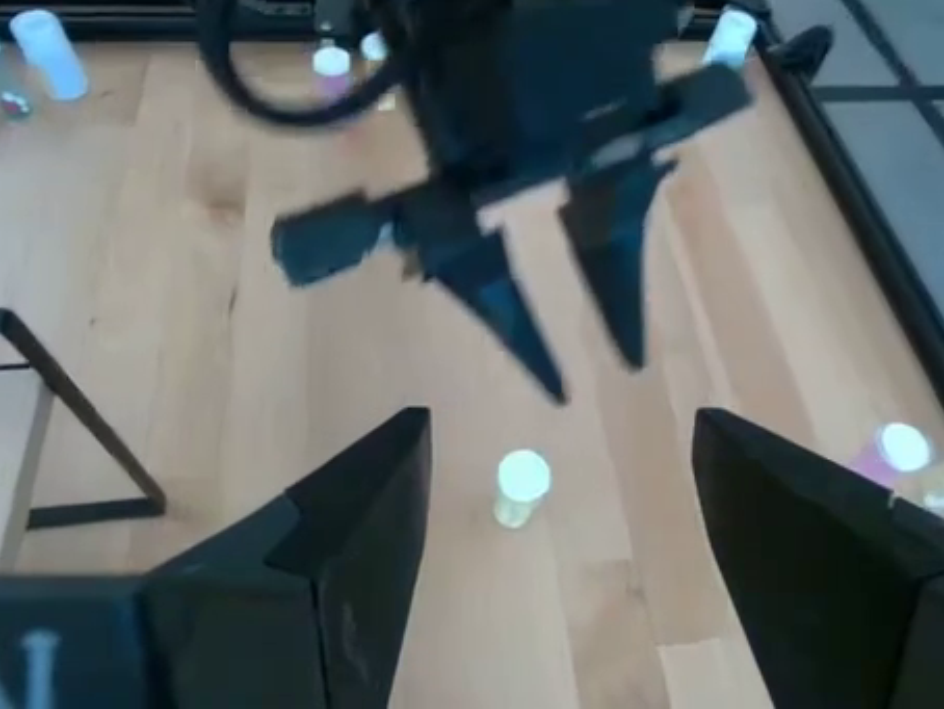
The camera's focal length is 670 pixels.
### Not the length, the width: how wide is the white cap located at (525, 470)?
Maybe 1.1 in.

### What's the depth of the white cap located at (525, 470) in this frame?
About 13.7 in.

